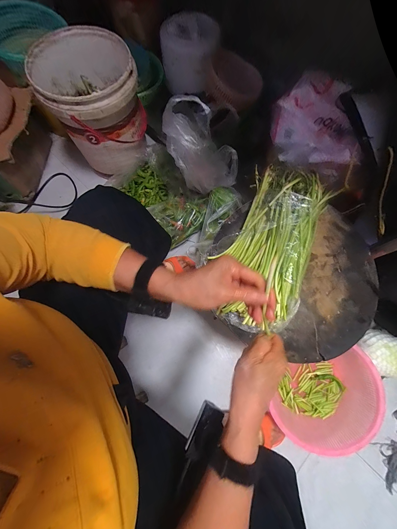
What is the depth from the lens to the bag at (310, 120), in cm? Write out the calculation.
Edges: (321, 72), (321, 177)
Physical size across the view ~ 27.6 cm
Size in the image = 177 - 72 = 105 px
Focal length ~ 210 px
Depth = focal length * physical size / size in the image = 210 * 27.6 / 105 = 55.2 cm
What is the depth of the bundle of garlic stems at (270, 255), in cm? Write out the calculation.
Edges: (297, 169), (244, 324)
Physical size across the view ~ 39.2 cm
Size in the image = sqrt((297 - 244)**2 + (324 - 169)**2) = 164 px
Depth = focal length * physical size / size in the image = 210 * 39.2 / 164 = 50.2 cm
